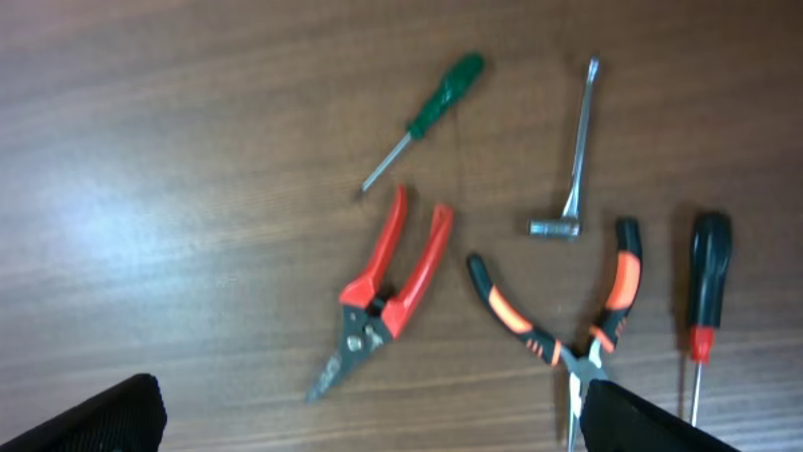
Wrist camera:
On which side, left or right, of the fingers is the red-black screwdriver located at (712,226)? Use a full sentence.
Answer: Relative to the end effector, the red-black screwdriver located at (712,226) falls on the right.
How far ahead of your fingertips is the red-black screwdriver located at (712,226), counting only the way the gripper faces? Use a full sentence.
Answer: To be level with the red-black screwdriver located at (712,226), the gripper must still advance 18.6 cm.
Is the gripper to the left of the green screwdriver located at (460,78) in the image?
Answer: Yes
